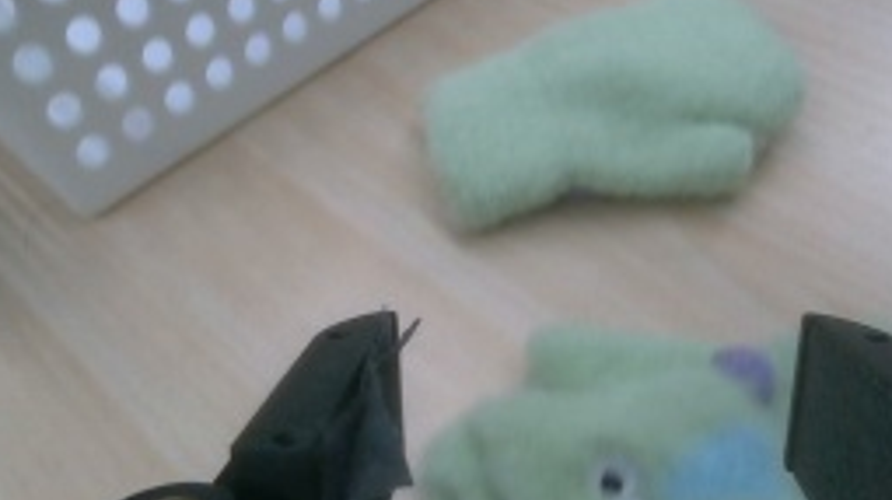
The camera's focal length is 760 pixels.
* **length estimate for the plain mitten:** 0.113m
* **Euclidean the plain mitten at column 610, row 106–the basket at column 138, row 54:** 0.135m
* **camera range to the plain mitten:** 0.222m
